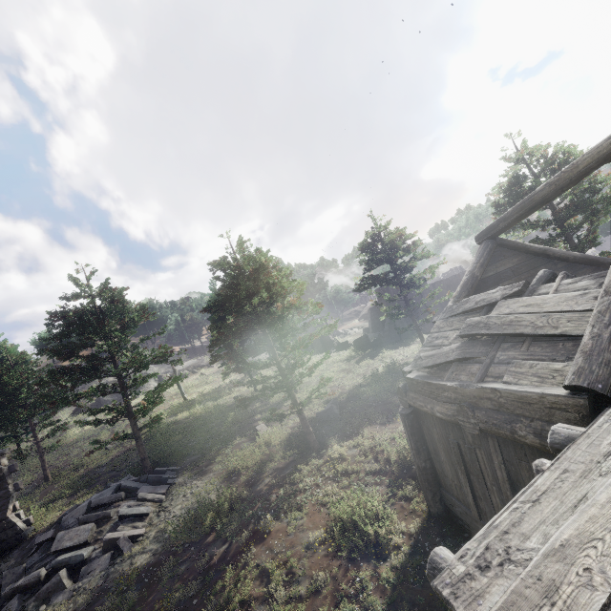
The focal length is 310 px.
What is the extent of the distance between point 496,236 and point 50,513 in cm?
2334

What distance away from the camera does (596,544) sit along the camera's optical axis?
6.90ft

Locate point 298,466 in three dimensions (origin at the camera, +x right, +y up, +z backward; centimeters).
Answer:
(-27, -614, -1166)

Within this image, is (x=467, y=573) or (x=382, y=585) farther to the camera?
(x=382, y=585)

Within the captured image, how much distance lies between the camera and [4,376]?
60.8 feet

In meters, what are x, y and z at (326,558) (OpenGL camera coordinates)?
(0.49, -6.01, -7.27)

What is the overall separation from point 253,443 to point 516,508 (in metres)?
12.6

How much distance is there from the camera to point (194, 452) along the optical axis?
16.9m

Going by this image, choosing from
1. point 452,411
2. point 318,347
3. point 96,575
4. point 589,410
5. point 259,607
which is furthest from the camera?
point 318,347

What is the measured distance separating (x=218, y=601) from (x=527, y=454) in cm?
754

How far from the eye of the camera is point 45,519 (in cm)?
1460

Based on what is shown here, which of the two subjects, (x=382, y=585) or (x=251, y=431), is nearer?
(x=382, y=585)

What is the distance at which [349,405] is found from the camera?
17.0m

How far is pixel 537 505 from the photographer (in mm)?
2635

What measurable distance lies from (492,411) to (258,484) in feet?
31.5

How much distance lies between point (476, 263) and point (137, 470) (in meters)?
19.5

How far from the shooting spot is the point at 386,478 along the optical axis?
9742mm

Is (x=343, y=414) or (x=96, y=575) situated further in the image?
(x=343, y=414)

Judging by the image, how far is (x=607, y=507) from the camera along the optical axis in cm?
228

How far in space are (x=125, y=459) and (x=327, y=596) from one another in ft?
59.8

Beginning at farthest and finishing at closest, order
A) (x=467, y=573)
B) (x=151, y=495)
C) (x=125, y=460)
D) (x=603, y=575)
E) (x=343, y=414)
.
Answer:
(x=125, y=460) → (x=343, y=414) → (x=151, y=495) → (x=467, y=573) → (x=603, y=575)

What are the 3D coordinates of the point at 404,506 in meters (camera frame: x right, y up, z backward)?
(2.70, -5.48, -8.34)

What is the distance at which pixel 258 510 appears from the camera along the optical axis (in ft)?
32.4
